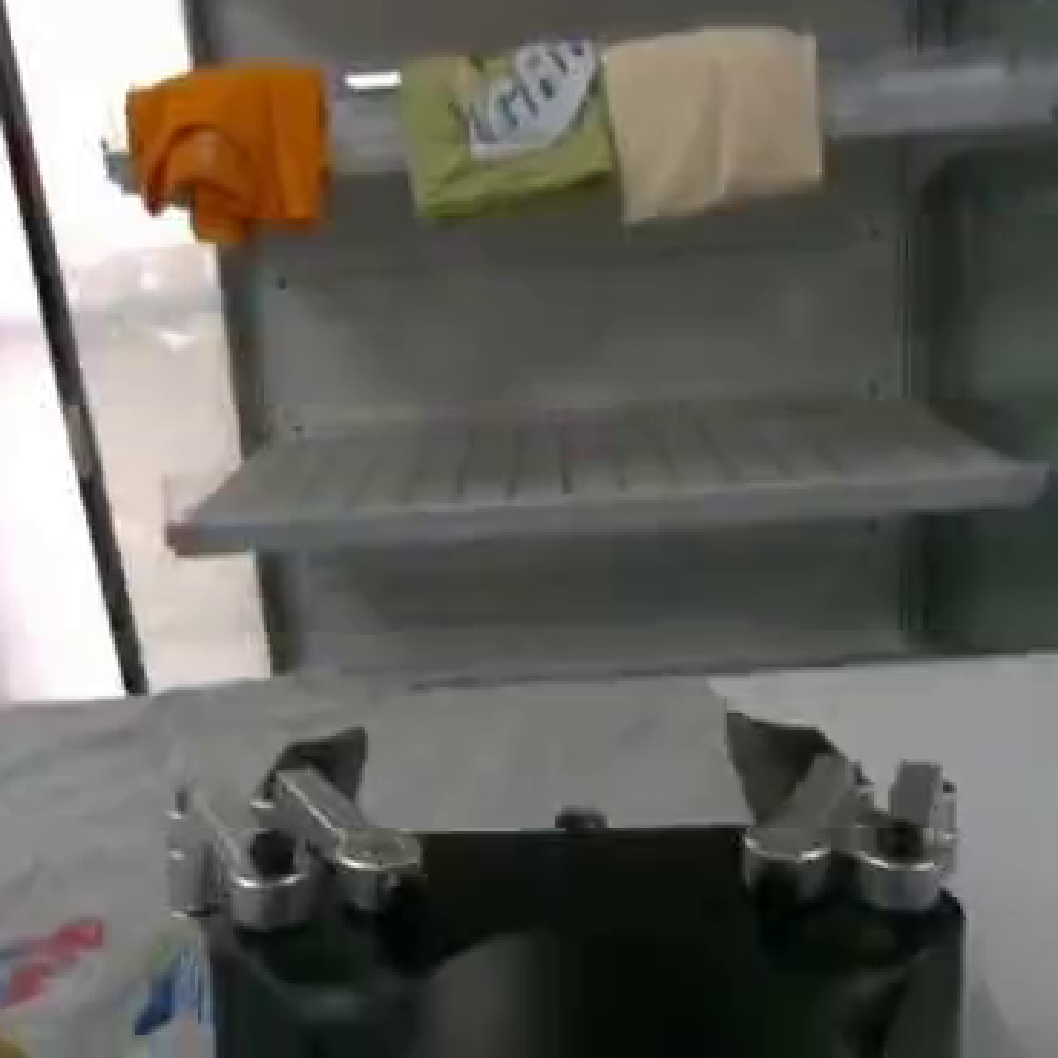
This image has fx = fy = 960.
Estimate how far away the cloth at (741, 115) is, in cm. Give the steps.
Actual size ≈ 18.7 cm
Opposite edges: (612, 135), (817, 104)
Apparent size = sqrt((817 - 612)^2 + (135 - 104)^2) = 207 px
Distance = focal length * actual size / apparent size = 960 * 18.7 / 207 = 86.7 cm
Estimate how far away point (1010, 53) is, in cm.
100.7
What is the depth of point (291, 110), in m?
0.876
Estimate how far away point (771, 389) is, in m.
1.304
